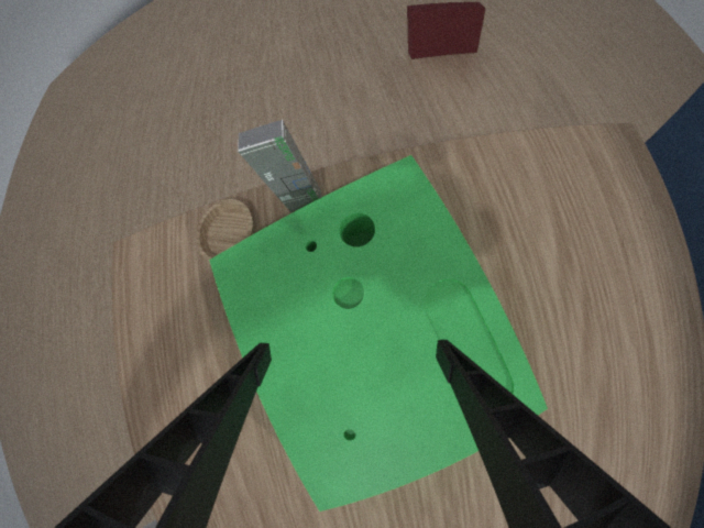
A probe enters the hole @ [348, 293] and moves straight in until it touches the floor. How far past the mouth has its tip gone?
0.6 centimeters

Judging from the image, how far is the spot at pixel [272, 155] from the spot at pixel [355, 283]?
10.2 centimeters

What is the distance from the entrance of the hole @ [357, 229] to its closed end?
4.0 centimeters

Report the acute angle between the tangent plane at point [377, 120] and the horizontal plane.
0°

